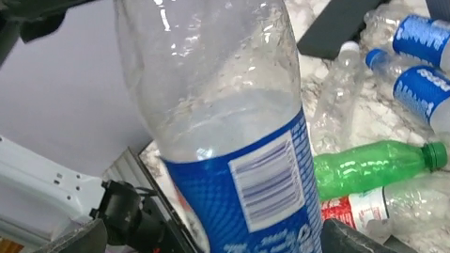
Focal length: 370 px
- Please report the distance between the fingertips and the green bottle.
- The gap between the jaw tips and the green bottle is about 33.0 centimeters.
